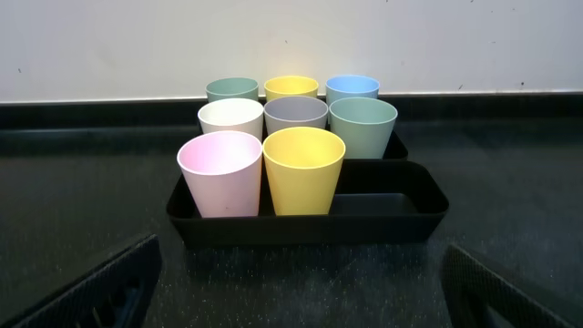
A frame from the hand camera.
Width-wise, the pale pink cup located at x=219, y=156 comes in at 7 cm.
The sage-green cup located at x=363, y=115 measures 7 cm across.
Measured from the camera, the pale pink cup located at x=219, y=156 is 30 cm away.
